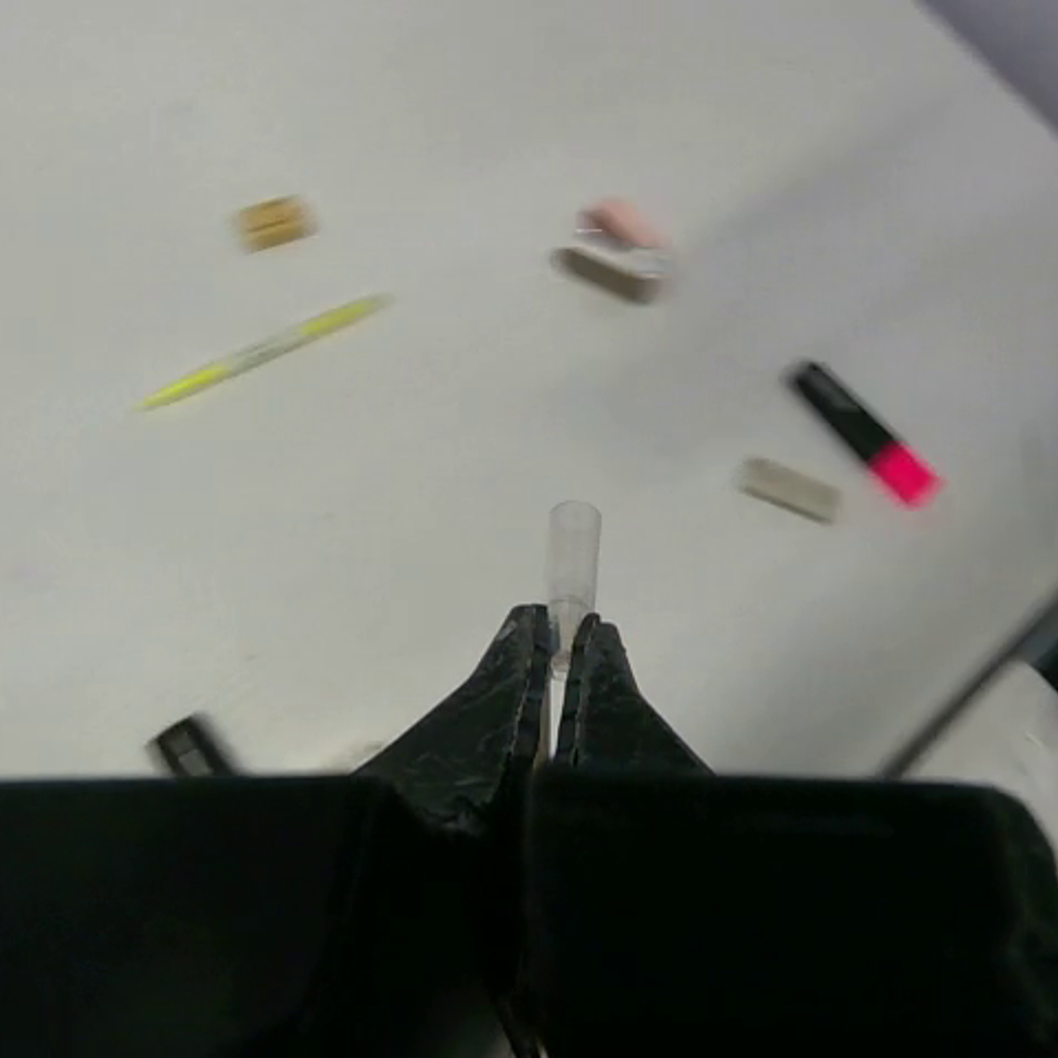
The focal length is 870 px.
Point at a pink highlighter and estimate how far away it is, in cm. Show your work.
Position in the image: (898, 468)
Edge pixels: (796, 367), (928, 500)
Size in pixels = sqrt((928 - 796)^2 + (500 - 367)^2) = 187 px
Actual size ≈ 11.0 cm
Distance = focal length * actual size / size in pixels = 870 * 11.0 / 187 = 51.2 cm
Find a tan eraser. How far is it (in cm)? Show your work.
Position in the image: (276, 221)
Edge pixels: (241, 233), (306, 211)
Size in pixels = sqrt((306 - 241)^2 + (233 - 211)^2) = 69 px
Actual size ≈ 4.0 cm
Distance = focal length * actual size / size in pixels = 870 * 4.0 / 69 = 50.4 cm
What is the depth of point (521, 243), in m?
0.528
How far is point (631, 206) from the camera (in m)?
0.553
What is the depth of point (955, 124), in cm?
63.0
